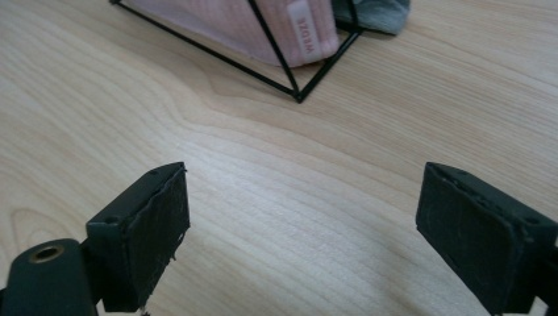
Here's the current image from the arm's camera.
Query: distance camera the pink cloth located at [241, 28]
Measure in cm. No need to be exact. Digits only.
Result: 16
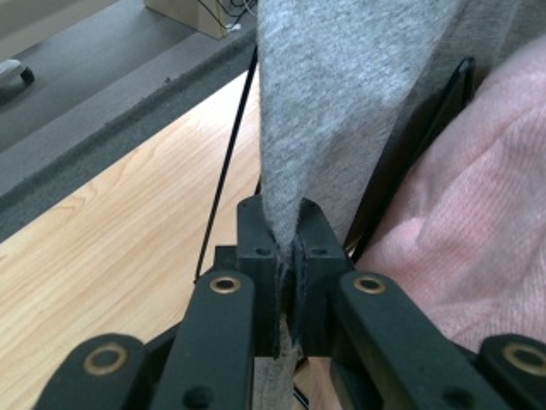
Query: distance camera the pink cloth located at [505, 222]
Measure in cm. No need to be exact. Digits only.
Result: 11
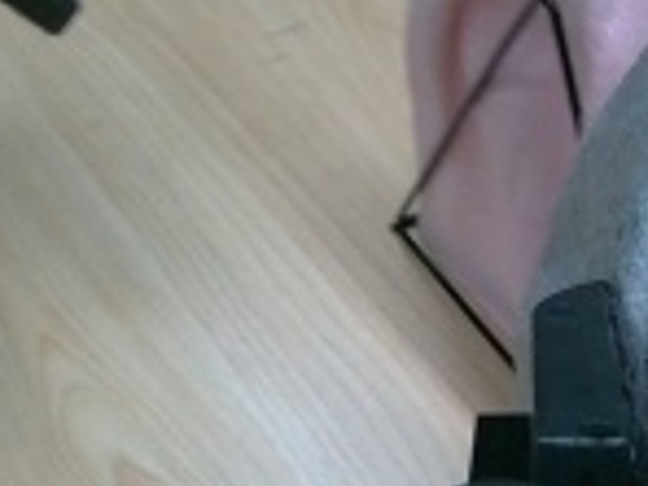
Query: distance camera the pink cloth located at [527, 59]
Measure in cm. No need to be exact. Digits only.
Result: 29
